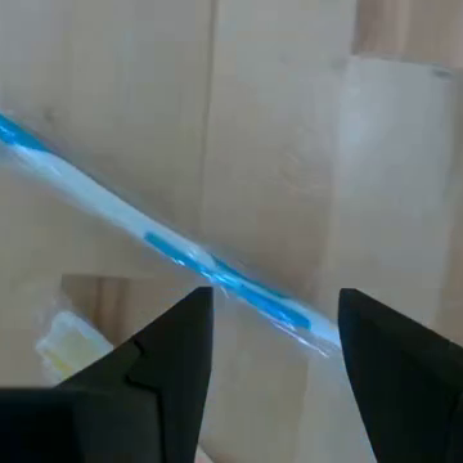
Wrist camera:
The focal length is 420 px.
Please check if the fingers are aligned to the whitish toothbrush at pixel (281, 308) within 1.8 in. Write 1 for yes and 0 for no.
1
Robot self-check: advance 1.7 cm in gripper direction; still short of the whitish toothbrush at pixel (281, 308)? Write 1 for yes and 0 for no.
1
